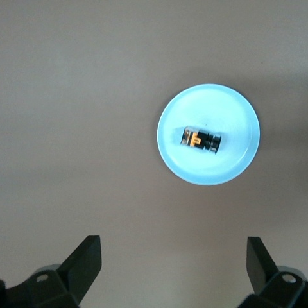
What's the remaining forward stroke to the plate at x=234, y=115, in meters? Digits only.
0.297
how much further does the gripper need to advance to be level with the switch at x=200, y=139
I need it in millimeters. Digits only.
271
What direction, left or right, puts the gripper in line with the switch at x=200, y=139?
right
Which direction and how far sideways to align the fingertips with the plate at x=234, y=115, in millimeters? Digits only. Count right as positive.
90
